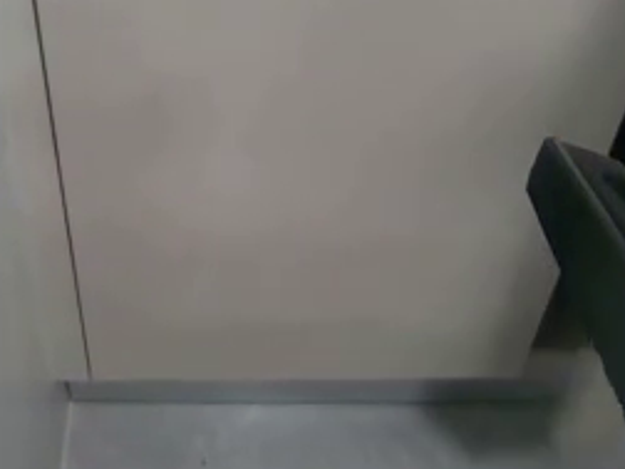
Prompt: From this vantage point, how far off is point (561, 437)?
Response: 84.1 cm

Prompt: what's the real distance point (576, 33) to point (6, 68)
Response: 35.6 cm

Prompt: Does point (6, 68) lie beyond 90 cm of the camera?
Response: No

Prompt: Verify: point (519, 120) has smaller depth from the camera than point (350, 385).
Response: Yes

